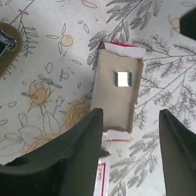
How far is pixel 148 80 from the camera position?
0.734 feet

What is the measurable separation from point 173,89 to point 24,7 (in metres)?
0.144

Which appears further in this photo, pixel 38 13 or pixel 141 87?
pixel 141 87

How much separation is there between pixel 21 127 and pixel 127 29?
0.118 m

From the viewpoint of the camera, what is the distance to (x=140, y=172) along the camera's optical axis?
0.236 meters

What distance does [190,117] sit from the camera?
0.237 meters

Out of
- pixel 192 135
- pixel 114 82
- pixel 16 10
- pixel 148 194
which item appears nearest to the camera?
pixel 192 135

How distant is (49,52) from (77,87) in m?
0.036

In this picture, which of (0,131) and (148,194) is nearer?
(0,131)

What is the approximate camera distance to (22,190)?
51 mm

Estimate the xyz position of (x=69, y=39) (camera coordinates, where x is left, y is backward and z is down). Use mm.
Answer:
(22, -207, -47)

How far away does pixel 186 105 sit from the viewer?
23.4 centimetres

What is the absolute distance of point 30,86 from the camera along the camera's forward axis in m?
0.207

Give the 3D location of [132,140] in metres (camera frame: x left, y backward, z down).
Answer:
(-0.032, -0.230, 0.038)

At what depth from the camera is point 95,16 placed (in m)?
0.207

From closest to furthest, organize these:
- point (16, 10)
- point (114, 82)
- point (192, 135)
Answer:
1. point (192, 135)
2. point (16, 10)
3. point (114, 82)

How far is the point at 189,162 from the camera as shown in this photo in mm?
72

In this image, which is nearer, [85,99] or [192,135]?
[192,135]

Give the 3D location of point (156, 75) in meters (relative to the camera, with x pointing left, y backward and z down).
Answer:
(-0.053, -0.224, -0.020)

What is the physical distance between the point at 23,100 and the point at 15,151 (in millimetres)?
41

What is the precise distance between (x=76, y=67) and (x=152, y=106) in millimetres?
76

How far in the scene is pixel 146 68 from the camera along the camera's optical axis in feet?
0.727

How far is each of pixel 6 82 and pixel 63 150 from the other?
131 mm
